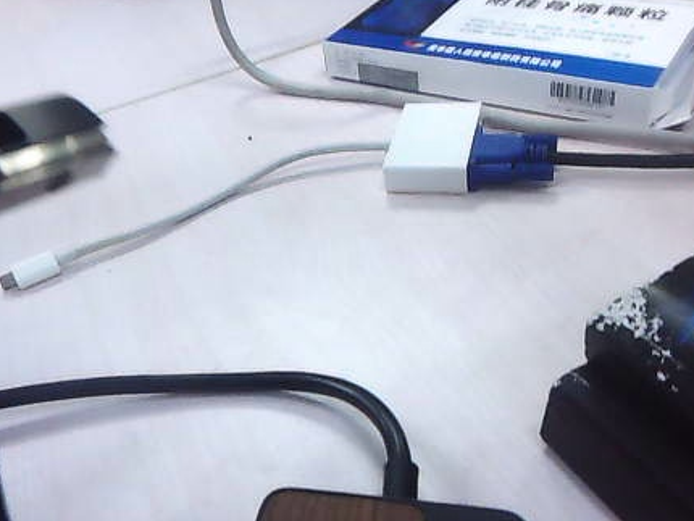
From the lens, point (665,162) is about 32.8 centimetres away.
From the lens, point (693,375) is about 19.0 centimetres away.
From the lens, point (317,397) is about 26.2 centimetres away.
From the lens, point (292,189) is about 36.7 centimetres away.
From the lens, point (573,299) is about 28.3 centimetres away.
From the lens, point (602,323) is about 20.8 centimetres away.
